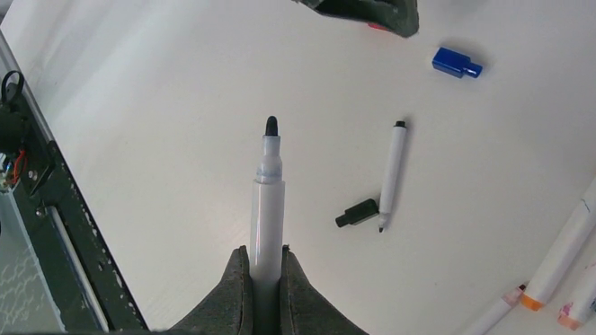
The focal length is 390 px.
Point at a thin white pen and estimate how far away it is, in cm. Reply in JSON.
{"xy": [399, 129], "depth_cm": 29.4}
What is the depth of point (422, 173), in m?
0.290
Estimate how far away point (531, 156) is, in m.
0.256
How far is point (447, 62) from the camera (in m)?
0.279
